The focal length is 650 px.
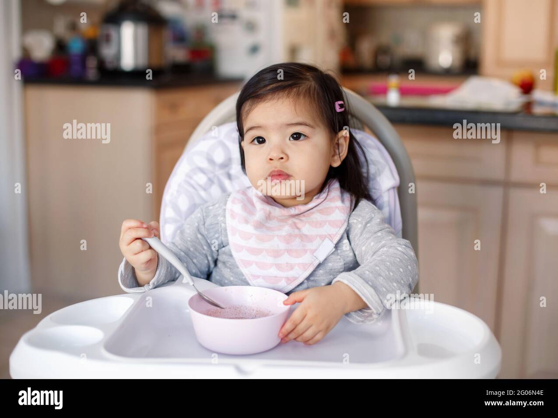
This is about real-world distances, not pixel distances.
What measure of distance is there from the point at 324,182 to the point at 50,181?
5.83ft

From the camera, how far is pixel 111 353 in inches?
28.0

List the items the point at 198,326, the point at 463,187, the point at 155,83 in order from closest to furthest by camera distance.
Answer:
1. the point at 198,326
2. the point at 463,187
3. the point at 155,83

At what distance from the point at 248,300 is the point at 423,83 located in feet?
10.6

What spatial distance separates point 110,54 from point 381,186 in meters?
1.91

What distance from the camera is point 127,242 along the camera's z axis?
871mm

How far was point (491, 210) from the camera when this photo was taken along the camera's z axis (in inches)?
68.4

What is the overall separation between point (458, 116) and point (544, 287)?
509mm

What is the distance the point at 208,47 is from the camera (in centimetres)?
324

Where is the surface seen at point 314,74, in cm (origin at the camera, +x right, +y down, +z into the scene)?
(6, -21, 103)

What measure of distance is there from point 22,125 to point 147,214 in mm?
587

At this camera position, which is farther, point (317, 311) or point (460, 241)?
point (460, 241)

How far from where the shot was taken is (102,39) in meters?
2.72

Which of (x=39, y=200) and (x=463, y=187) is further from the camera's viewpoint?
(x=39, y=200)

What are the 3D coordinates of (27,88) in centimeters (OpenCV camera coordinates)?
(-97, -46, 250)

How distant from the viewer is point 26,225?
103 inches

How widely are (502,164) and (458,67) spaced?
239 centimetres

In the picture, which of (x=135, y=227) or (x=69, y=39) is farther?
(x=69, y=39)

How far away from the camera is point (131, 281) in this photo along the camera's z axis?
932 mm

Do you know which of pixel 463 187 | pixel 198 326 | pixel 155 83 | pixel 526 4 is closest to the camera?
pixel 198 326

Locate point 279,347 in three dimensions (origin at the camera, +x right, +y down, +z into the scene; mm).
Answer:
(0, 176, 826)

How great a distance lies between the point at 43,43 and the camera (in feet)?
8.53

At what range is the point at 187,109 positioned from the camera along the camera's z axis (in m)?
2.75
